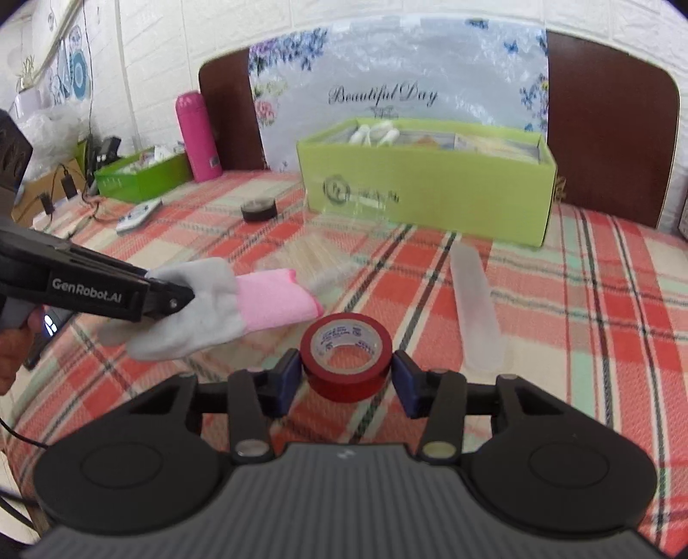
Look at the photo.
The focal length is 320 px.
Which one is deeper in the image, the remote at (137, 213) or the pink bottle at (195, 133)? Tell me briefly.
The pink bottle is more distant.

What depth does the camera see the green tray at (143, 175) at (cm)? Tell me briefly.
I'd estimate 52.1 cm.

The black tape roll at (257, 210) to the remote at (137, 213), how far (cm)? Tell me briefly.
Roughly 25.9 cm in a straight line.

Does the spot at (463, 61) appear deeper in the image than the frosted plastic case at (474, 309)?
Yes.

